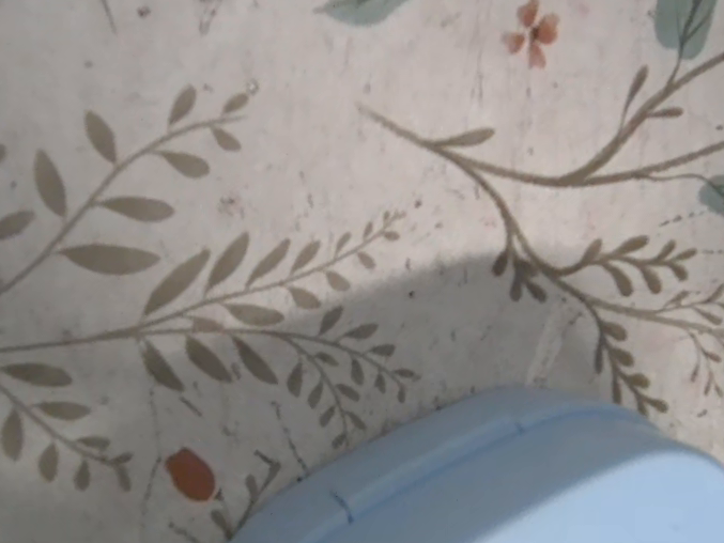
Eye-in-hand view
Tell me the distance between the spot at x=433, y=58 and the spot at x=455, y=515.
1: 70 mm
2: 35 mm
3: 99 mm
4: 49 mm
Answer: 1
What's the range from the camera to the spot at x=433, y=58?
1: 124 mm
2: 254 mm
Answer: 1
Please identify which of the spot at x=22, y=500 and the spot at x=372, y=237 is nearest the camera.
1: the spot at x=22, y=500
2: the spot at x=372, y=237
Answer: 1
